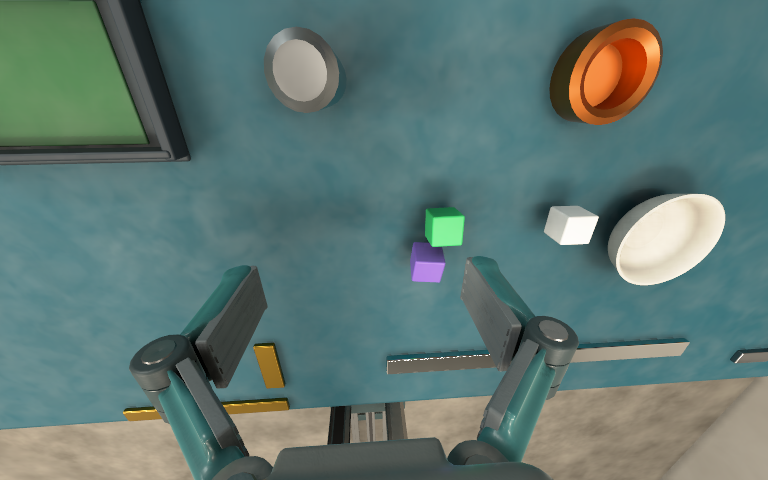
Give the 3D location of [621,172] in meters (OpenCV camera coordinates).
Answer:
(0.230, -0.065, 0.269)

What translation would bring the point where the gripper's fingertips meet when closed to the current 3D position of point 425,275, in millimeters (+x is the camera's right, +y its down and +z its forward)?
(48, 13, 125)

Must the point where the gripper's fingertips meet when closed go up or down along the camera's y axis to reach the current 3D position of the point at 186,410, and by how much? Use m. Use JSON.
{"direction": "down", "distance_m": 0.023}

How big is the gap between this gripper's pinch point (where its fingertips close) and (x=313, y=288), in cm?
19.0

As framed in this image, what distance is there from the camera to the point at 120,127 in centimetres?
21.5

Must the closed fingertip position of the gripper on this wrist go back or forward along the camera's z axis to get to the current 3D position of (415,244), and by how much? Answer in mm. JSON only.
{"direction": "forward", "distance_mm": 131}

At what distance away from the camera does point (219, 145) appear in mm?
234

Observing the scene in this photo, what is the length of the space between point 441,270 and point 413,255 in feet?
0.096

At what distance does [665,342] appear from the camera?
1.250 feet

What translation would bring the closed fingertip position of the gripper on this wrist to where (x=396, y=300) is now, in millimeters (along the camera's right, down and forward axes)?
(24, 51, 190)

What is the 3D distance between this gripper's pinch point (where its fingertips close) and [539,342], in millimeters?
76

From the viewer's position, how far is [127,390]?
0.365 metres

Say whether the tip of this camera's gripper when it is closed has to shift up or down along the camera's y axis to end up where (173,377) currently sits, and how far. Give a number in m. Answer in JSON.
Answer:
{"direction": "down", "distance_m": 0.018}

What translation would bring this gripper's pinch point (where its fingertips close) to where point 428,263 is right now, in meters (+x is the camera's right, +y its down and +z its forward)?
(0.049, 0.001, 0.114)

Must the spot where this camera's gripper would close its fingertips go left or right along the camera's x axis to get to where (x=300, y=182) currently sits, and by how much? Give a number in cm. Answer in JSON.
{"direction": "left", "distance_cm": 6.7}

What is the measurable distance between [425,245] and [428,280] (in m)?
0.034

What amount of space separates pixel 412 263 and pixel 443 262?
0.031 meters

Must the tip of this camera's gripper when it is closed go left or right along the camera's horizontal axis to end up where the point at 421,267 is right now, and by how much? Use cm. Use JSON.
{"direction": "right", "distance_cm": 4.4}

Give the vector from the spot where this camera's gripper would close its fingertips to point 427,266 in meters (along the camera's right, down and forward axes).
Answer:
(0.049, 0.004, 0.117)

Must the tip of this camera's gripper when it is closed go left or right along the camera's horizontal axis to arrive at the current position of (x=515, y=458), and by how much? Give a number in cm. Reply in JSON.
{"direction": "right", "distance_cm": 4.0}
